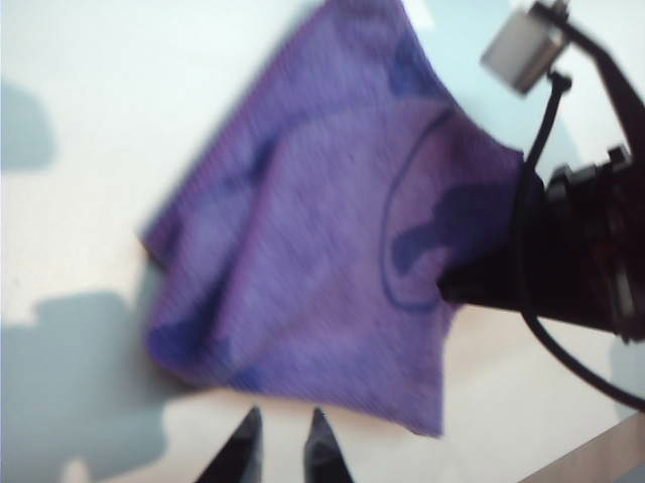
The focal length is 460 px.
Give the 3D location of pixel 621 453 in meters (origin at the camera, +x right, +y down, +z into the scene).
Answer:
(0.240, 0.175, 0.378)

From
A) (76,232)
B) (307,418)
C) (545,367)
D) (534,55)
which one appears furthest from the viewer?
(545,367)

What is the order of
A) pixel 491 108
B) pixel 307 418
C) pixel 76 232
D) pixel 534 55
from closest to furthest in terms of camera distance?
pixel 76 232
pixel 534 55
pixel 307 418
pixel 491 108

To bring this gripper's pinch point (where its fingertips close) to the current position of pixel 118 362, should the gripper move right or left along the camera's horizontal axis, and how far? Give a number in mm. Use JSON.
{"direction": "left", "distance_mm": 64}

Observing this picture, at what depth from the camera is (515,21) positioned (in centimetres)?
18.0

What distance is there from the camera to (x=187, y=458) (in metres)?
0.173

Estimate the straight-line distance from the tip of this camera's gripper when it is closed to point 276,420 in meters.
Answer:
0.106

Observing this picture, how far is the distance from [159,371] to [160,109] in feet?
0.309

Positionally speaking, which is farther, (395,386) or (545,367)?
(545,367)

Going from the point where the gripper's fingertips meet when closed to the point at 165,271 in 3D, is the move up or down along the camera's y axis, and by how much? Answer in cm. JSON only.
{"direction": "up", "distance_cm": 2.8}

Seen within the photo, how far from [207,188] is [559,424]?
0.962 ft

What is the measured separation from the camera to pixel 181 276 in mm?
165

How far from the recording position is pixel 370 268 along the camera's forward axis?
0.702ft

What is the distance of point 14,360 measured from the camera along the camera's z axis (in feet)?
0.463

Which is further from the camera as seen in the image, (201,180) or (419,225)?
(419,225)

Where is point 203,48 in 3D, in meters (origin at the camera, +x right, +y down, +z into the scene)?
(-0.048, -0.072, 0.171)

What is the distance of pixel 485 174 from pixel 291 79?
0.108 meters

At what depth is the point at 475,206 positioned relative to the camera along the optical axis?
233 mm

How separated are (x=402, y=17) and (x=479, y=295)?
0.141 meters

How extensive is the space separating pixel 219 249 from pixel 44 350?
0.210 ft

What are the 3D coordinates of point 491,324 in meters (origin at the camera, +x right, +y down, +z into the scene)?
(0.096, 0.049, 0.274)

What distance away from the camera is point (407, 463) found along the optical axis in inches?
9.36

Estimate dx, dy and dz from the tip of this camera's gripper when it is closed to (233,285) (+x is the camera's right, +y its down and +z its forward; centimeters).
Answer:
(-2.7, -2.2, 7.5)

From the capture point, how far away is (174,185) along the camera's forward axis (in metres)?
0.167

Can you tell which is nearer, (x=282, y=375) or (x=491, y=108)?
(x=282, y=375)

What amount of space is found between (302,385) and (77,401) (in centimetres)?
8.4

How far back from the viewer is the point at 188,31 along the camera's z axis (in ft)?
0.549
